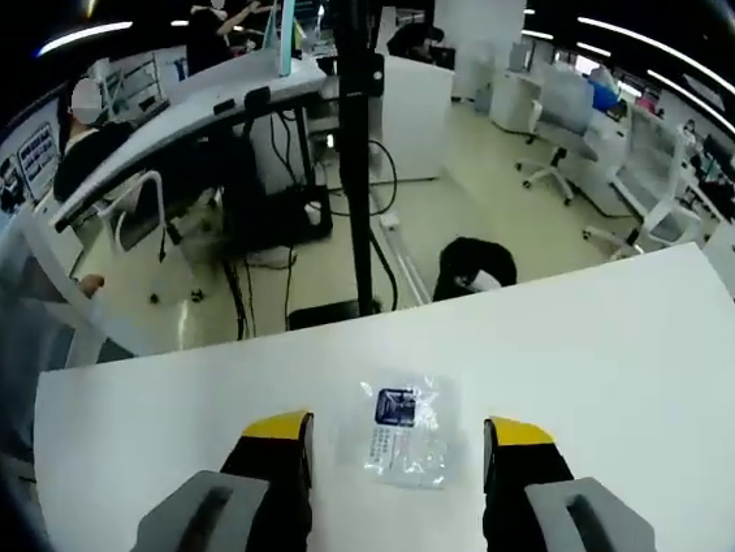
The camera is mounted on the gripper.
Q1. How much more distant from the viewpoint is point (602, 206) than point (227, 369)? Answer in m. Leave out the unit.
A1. 1.336

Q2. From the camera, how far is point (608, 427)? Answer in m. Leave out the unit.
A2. 0.108

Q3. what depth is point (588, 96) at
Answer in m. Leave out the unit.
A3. 1.187

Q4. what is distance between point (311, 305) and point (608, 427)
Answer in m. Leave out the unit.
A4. 1.061

